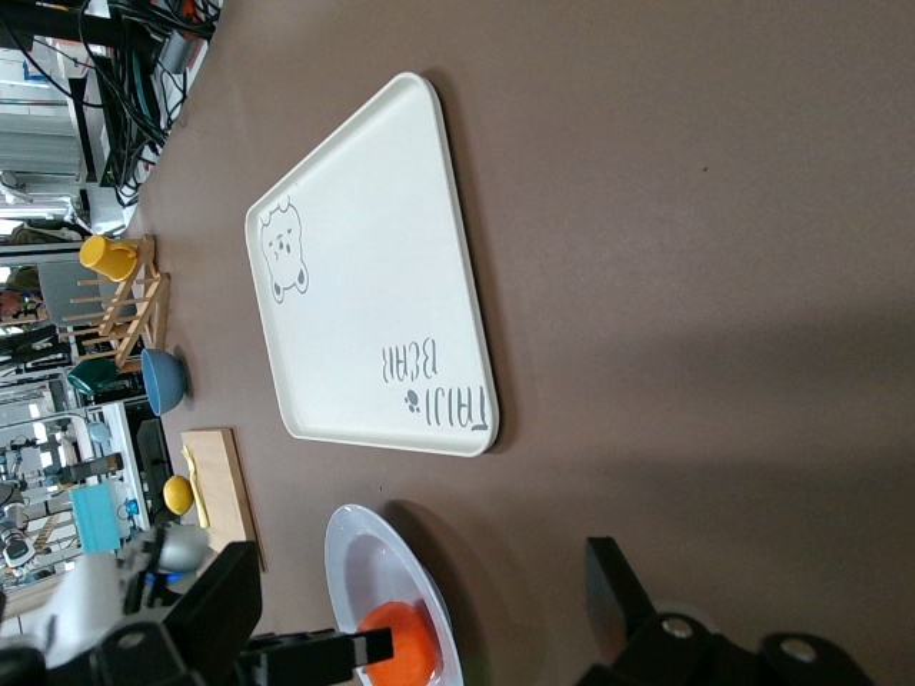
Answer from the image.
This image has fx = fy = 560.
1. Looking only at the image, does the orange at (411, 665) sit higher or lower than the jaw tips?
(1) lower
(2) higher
(1)
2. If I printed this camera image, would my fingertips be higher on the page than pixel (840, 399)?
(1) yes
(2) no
(2)
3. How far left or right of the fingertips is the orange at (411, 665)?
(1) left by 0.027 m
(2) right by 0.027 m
(1)
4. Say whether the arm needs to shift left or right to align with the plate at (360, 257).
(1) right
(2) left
(2)
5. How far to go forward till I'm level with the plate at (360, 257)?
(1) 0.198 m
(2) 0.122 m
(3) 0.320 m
(3)
